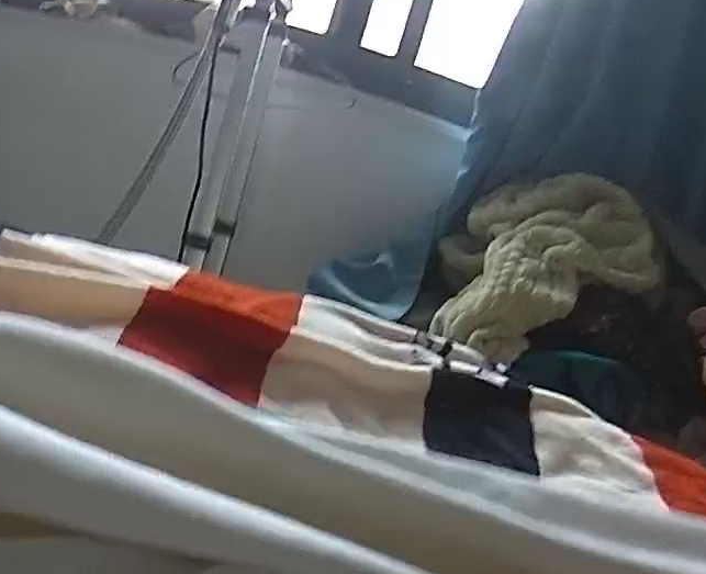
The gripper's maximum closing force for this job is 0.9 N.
> Give the depth of pixel (x=15, y=130) relative to the camera. Reply in plain English.
From the viewpoint of this photo, pixel (x=15, y=130) is 164 centimetres away.
> Estimate the distance from the camera to the point at (x=215, y=338). Reply in plain English.
The range from the camera to the point at (x=215, y=338) is 51 centimetres.
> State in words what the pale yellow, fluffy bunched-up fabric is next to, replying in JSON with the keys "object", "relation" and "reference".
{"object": "pale yellow fluffy fabric", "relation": "next to", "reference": "blue curtain"}
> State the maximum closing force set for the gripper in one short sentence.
The maximum closing force is 0.9 N.
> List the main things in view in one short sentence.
In view are a white cloth with red and dark patches, a bunched pale yellow fabric, a blue curtain, a bright barred window, a wall and a metal stand with a black cable.
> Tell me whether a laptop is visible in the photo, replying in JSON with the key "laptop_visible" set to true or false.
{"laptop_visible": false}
